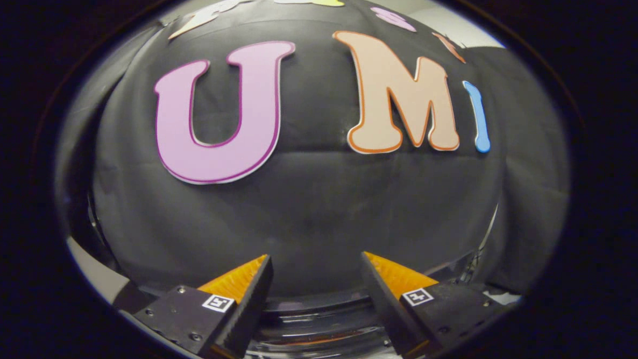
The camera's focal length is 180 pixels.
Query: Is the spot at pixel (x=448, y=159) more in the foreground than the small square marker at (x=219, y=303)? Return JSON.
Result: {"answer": false}
